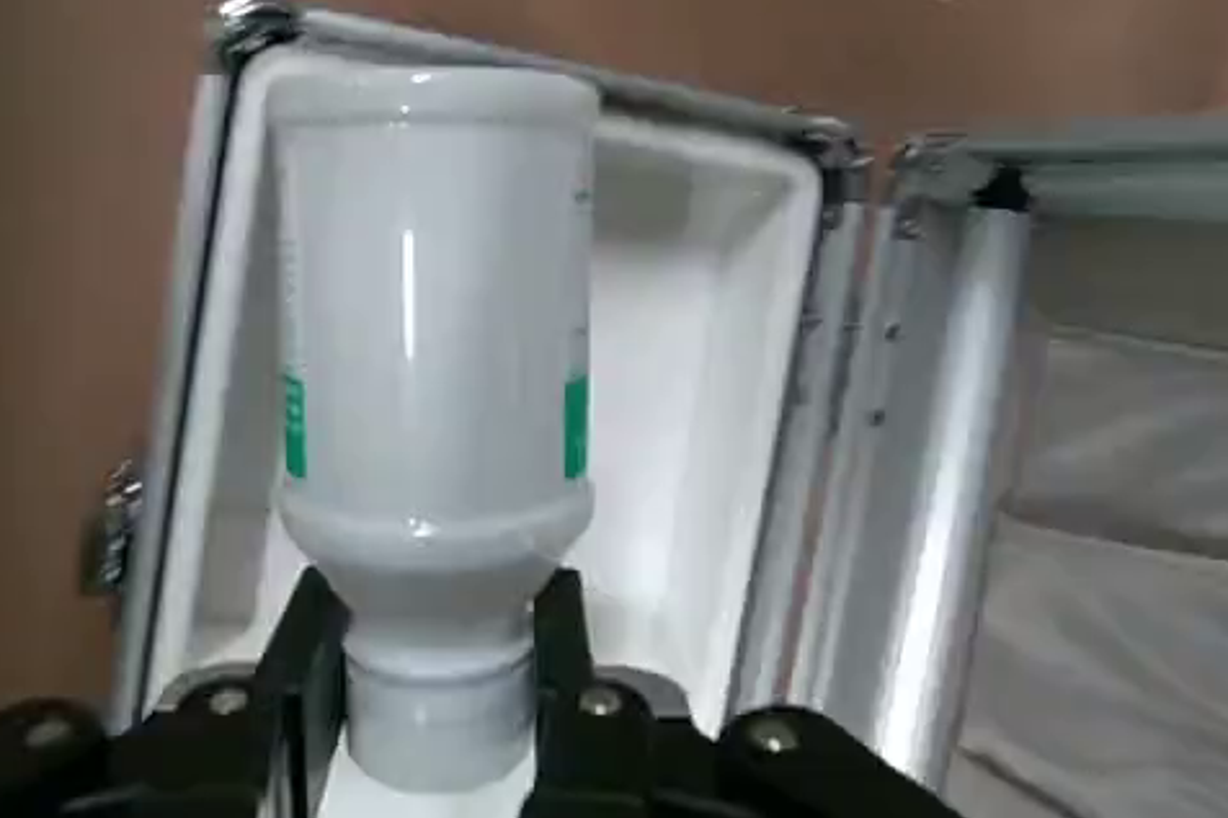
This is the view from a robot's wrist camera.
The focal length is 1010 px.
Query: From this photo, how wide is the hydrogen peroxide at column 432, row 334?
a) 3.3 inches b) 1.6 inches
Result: b) 1.6 inches
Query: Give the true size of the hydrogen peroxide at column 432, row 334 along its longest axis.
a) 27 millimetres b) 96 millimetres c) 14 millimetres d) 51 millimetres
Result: b) 96 millimetres
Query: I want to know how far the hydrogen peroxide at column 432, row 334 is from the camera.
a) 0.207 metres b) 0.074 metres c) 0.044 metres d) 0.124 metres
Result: d) 0.124 metres
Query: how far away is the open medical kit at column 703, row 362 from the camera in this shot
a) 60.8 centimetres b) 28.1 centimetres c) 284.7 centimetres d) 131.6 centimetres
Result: b) 28.1 centimetres
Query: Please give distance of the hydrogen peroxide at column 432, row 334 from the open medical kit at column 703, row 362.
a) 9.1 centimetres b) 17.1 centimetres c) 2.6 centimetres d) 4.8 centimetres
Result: b) 17.1 centimetres
